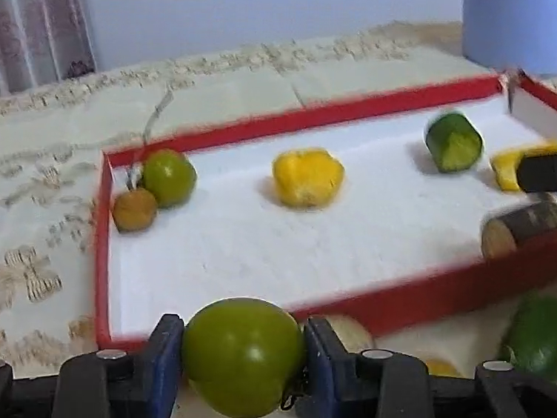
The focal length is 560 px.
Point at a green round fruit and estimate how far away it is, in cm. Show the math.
Position in the image: (241, 345)
Edges: (188, 323), (288, 383)
Span in the image = sqrt((288 - 188)^2 + (383 - 323)^2) = 117 px
True span ≈ 2.9 cm
Depth = focal length * true span / span in the image = 560 * 2.9 / 117 = 13.9 cm
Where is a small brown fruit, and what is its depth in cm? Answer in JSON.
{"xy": [135, 208], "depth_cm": 31.8}
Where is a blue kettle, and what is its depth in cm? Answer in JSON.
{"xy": [534, 4], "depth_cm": 47.7}
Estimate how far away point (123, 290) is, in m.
0.281
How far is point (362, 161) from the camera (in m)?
0.370
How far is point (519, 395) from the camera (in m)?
0.085
